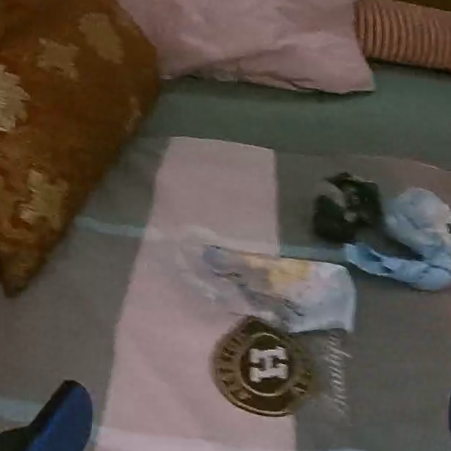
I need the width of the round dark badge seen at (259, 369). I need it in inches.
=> Around 2.9 inches
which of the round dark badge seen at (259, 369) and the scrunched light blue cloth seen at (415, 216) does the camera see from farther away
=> The scrunched light blue cloth
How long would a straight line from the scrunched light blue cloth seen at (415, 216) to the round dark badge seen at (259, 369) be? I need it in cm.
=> Around 21.3 centimeters
